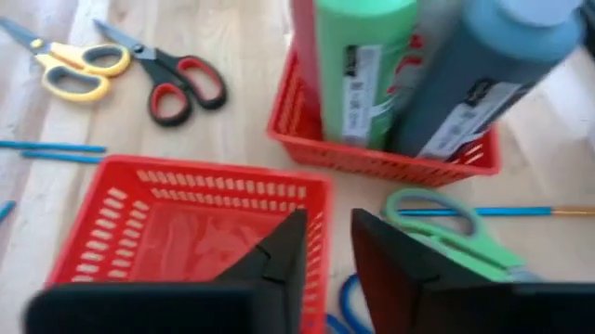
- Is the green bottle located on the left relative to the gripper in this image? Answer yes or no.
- No.
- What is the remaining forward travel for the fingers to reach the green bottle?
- 5.5 cm.
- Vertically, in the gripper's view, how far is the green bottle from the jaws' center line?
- About 6.8 cm up.
